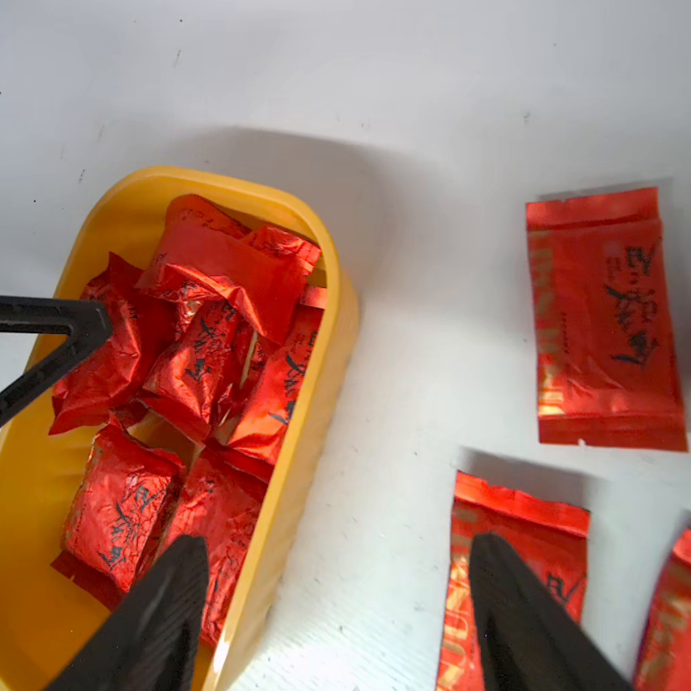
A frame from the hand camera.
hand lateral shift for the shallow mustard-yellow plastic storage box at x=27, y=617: left 16.1 centimetres
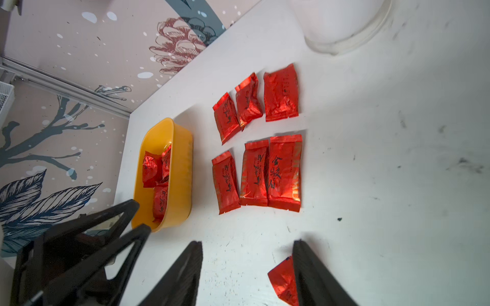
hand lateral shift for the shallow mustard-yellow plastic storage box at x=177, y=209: left 14.0 centimetres
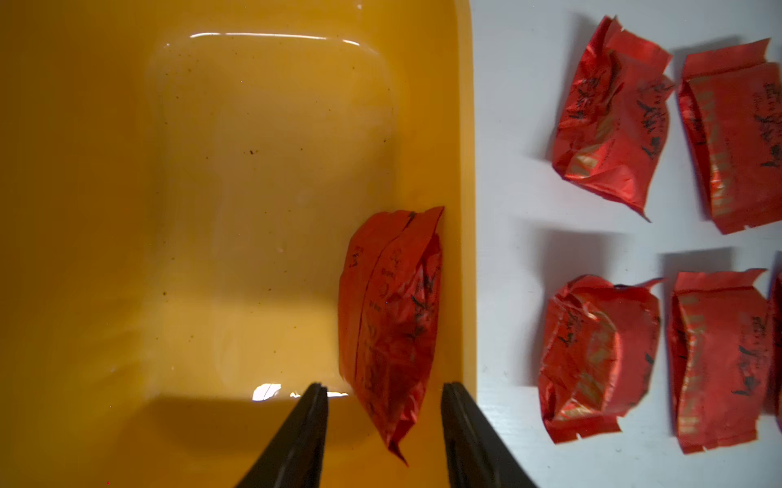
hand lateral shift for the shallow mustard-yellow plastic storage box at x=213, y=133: left 9.4 centimetres
